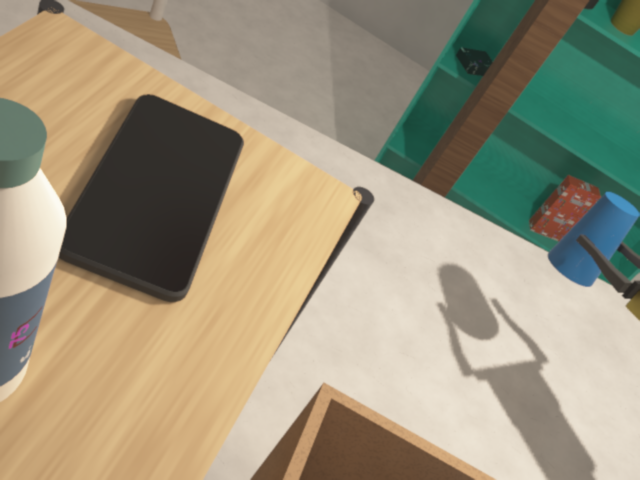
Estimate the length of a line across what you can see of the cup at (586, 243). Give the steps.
Actual size ≈ 11.6 cm
Endpoints: (565, 276), (619, 196)
Size in pixels = √((619 - 565)² + (276 - 196)²) = 97 px
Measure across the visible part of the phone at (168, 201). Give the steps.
Actual size ≈ 7.2 cm
Endpoints: (93, 172), (215, 220)
Size in pixels = √((215 - 93)² + (220 - 172)²) = 131 px
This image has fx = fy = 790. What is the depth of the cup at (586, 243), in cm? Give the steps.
Distance = focal length × actual size / size in pixels = 790 × 11.6 / 97 = 94.5 cm
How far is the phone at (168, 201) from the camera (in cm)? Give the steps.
Distance = focal length × actual size / size in pixels = 790 × 7.2 / 131 = 43.4 cm
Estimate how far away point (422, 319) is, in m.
1.085
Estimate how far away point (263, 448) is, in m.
0.853
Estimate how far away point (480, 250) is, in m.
1.240
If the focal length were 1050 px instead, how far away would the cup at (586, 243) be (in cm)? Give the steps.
Distance = focal length × actual size / size in pixels = 1050 × 11.6 / 97 = 125.6 cm
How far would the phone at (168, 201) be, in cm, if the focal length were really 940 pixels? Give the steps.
Distance = focal length × actual size / size in pixels = 940 × 7.2 / 131 = 51.7 cm
